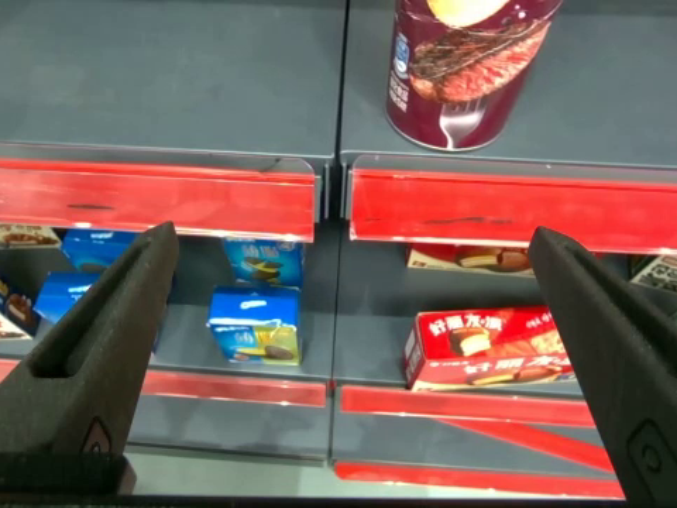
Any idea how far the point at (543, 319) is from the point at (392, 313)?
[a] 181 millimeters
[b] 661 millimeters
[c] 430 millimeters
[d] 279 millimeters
[a]
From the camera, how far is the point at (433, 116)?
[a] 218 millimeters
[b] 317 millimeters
[a]
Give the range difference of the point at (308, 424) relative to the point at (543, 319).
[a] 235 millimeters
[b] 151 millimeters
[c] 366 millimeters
[c]
